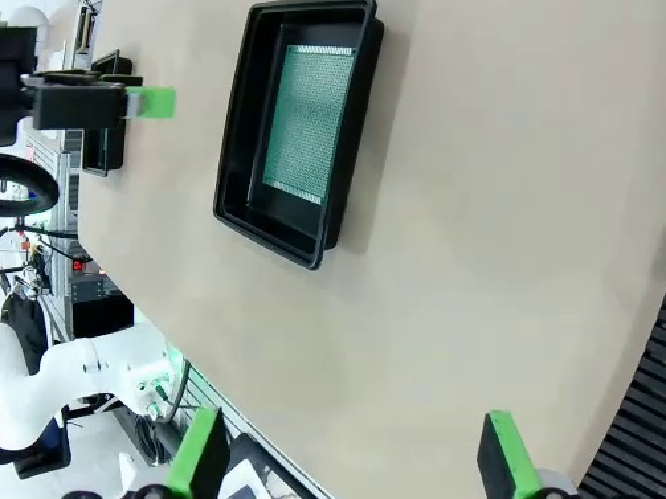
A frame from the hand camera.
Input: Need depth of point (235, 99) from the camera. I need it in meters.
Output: approximately 0.380 m
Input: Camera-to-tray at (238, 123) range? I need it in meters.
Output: approximately 0.387 m
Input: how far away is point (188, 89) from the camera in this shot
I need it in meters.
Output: approximately 0.500 m
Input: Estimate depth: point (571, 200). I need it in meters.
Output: approximately 0.227 m
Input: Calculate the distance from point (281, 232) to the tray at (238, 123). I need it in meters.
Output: approximately 0.103 m
